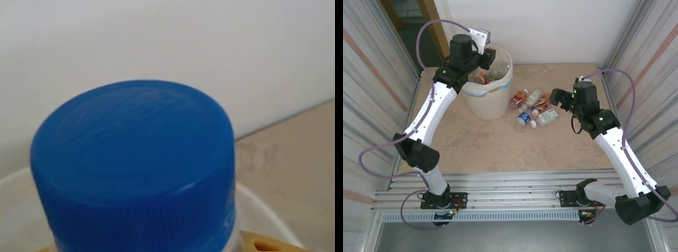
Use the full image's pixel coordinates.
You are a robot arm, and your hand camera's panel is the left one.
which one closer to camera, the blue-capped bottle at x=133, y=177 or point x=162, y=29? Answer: The blue-capped bottle at x=133, y=177.
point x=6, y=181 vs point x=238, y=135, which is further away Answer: Point x=238, y=135.
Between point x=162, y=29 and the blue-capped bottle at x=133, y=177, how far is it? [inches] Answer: 17.1 in.
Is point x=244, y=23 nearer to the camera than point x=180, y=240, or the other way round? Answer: Point x=180, y=240.
